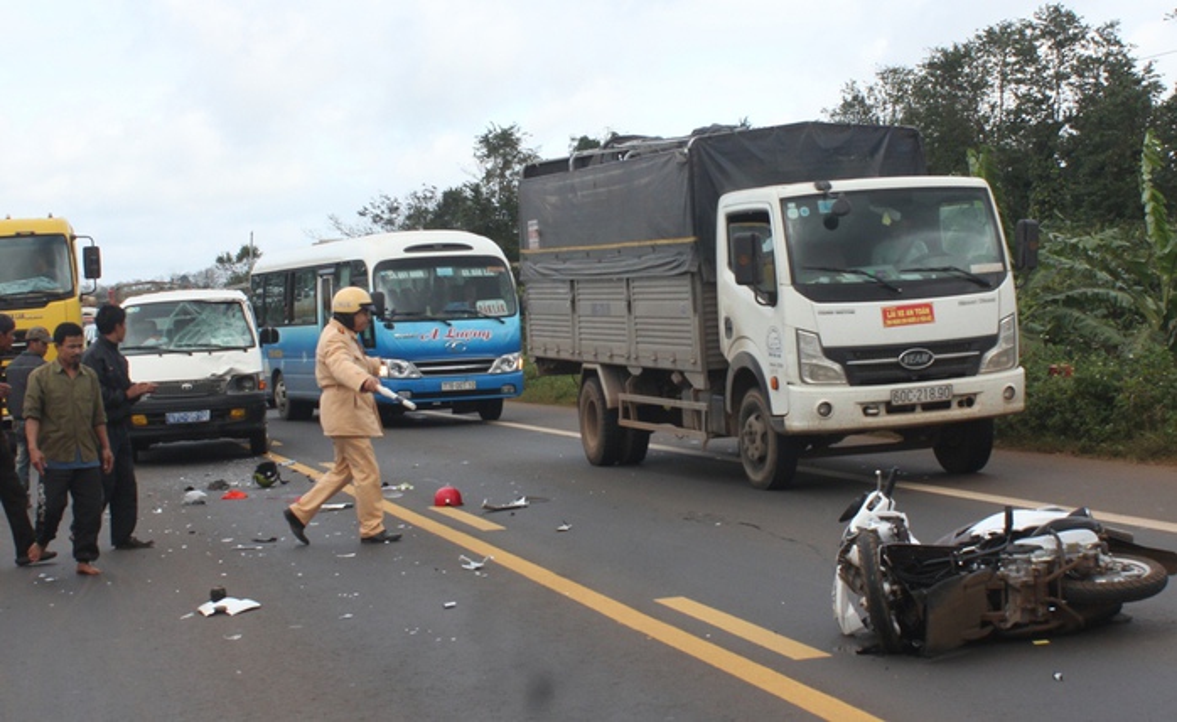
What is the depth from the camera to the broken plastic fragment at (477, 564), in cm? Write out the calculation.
Opposite edges: (458, 560), (490, 561)
Actual size across the view ≈ 21.5 cm
Size in pixels = √((490 - 458)² + (561 - 560)²) = 32 px
Focal length ≈ 1470 px
Depth = focal length × actual size / size in pixels = 1470 × 21.5 / 32 = 987.7 cm
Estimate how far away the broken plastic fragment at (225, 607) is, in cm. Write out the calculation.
Opposite edges: (196, 607), (261, 605)
Actual size across the view ≈ 37.4 cm
Size in pixels = √((261 - 196)² + (607 - 605)²) = 65 px
Depth = focal length × actual size / size in pixels = 1470 × 37.4 / 65 = 845.8 cm
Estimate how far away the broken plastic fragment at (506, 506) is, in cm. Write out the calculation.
Opposite edges: (481, 506), (529, 502)
Actual size across the view ≈ 40.4 cm
Size in pixels = √((529 - 481)² + (506 - 502)²) = 48 px
Depth = focal length × actual size / size in pixels = 1470 × 40.4 / 48 = 1237.2 cm
